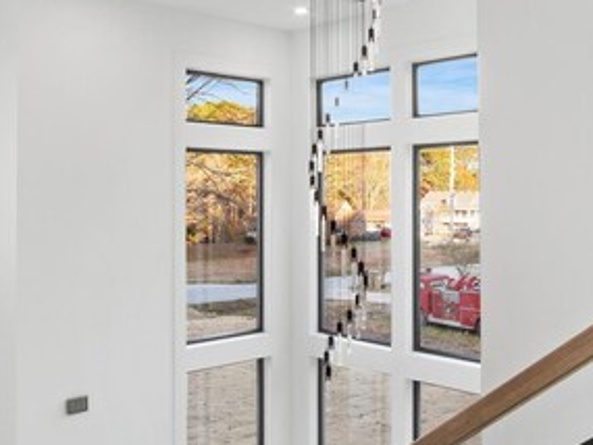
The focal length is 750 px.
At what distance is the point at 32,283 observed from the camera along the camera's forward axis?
186 inches

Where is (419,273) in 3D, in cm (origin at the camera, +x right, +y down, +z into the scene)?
(91, 38, 563)

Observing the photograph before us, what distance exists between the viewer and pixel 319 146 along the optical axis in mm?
4819

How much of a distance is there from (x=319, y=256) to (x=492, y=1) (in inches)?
164

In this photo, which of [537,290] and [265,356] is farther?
[265,356]

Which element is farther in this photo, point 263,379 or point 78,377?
point 263,379

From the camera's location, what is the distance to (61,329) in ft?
16.0

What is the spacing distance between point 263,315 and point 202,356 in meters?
0.71

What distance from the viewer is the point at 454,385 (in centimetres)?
529

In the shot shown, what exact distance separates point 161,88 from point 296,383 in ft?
8.89

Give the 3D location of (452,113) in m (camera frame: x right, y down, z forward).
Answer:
(1.09, -0.77, 5.33)

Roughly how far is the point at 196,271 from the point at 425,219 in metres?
1.80

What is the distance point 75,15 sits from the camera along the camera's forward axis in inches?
194

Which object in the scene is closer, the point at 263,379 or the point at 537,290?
the point at 537,290

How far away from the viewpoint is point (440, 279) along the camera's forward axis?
5.49 metres

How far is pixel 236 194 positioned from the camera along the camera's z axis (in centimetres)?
615

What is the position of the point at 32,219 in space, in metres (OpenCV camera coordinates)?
(-1.69, -0.02, 4.73)

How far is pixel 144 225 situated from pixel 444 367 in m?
2.35

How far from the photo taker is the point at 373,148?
5.84 m

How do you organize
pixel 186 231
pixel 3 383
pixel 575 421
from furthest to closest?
pixel 186 231 > pixel 3 383 > pixel 575 421

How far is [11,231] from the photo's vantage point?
4713mm

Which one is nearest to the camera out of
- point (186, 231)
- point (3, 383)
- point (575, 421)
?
point (575, 421)

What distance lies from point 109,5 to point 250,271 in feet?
7.87
